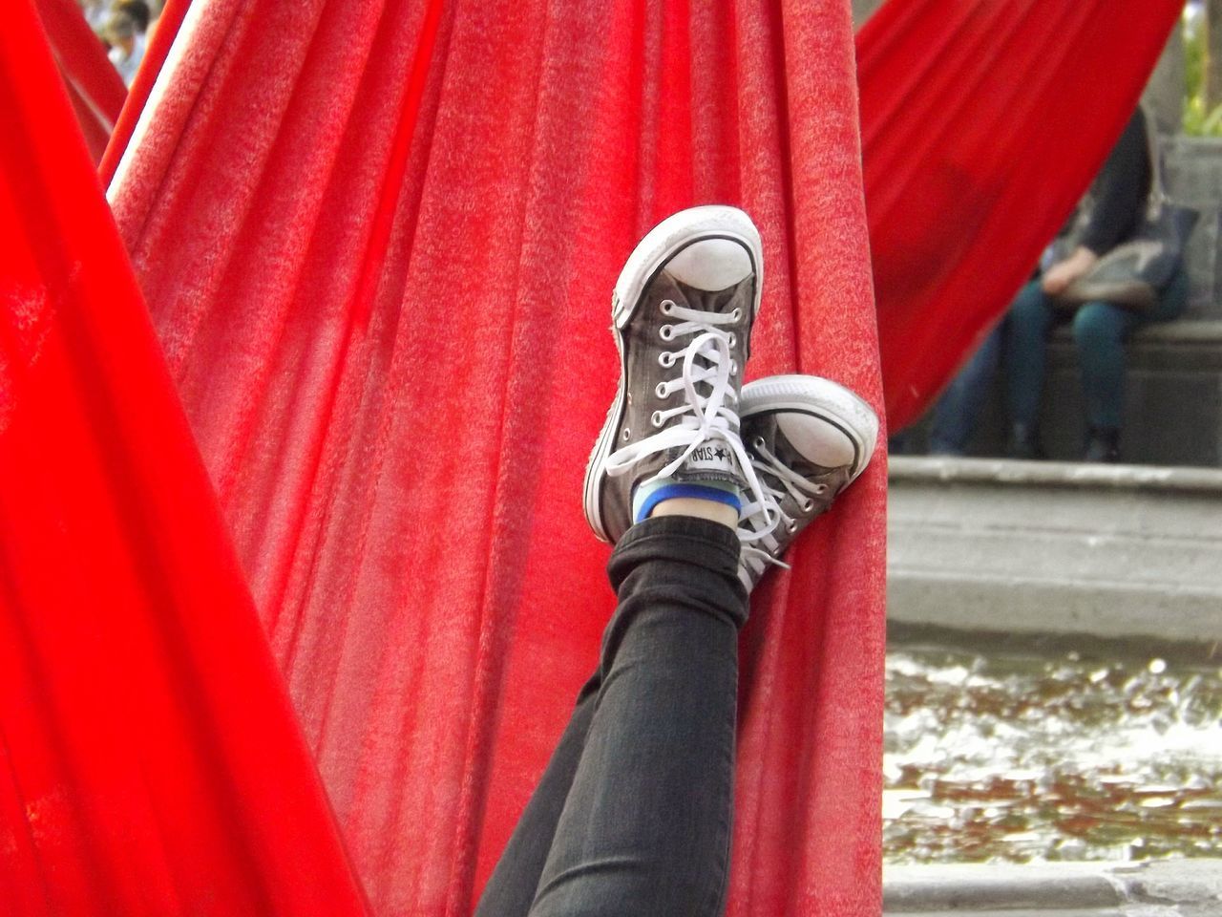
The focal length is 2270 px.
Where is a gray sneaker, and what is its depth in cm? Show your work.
Position in the image: (677, 363)
Edge pixels: (614, 542), (716, 206)
Size in the image = sqrt((716 - 614)^2 + (542 - 206)^2) = 351 px
Real size: about 22.9 cm
Depth = focal length * real size / size in the image = 2270 * 22.9 / 351 = 148.1 cm
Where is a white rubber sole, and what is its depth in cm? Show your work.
Position in the image: (629, 302)
Edge pixels: (585, 520), (712, 204)
Size in the image = sqrt((712 - 585)^2 + (520 - 204)^2) = 341 px
Real size: about 22.3 cm
Depth = focal length * real size / size in the image = 2270 * 22.3 / 341 = 148.4 cm
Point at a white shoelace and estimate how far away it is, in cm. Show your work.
Position in the image: (695, 405)
Edge pixels: (673, 474), (698, 309)
Size in the image = sqrt((698 - 673)^2 + (474 - 309)^2) = 167 px
Real size: about 10.8 cm
Depth = focal length * real size / size in the image = 2270 * 10.8 / 167 = 146.8 cm
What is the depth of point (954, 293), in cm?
214.1
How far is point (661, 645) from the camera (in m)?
1.362
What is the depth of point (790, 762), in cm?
140.3
